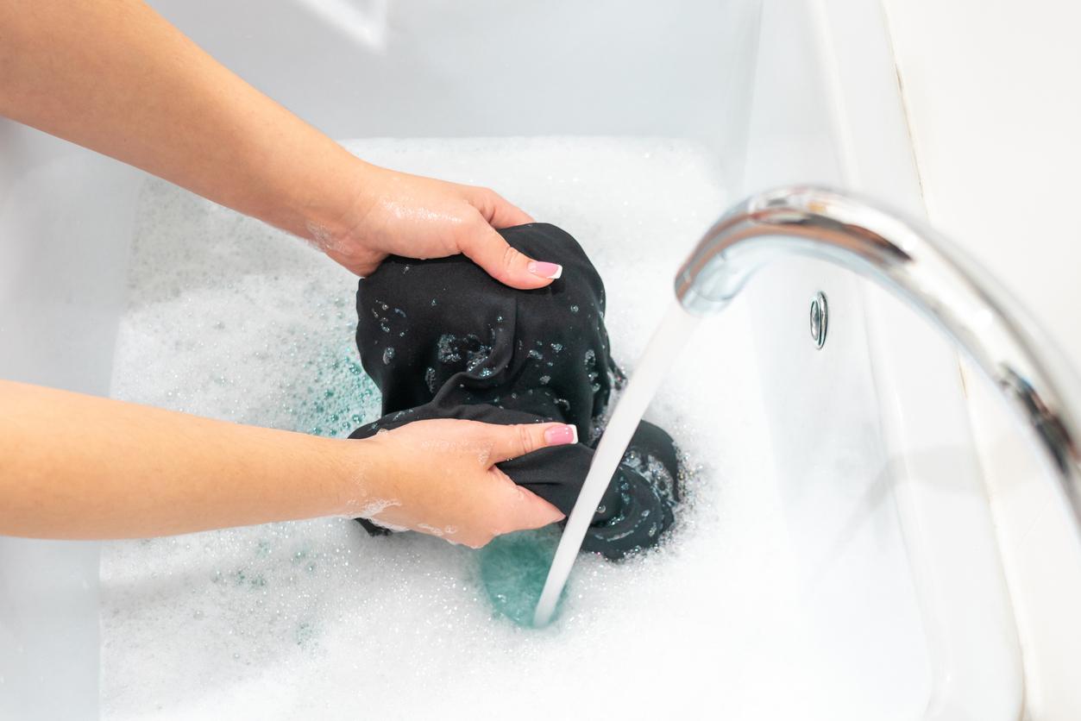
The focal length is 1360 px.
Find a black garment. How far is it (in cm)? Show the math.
Location: (516, 375)
Endpoints: (383, 261), (671, 508)
Size in the image = √((671 - 383)² + (508 - 261)²) = 379 px
True size ≈ 26.0 cm
Distance = focal length · true size / size in the image = 1360 · 26.0 / 379 = 93.3 cm
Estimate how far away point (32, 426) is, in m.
0.715
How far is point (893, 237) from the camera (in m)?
0.612
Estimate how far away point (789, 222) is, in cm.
64.8
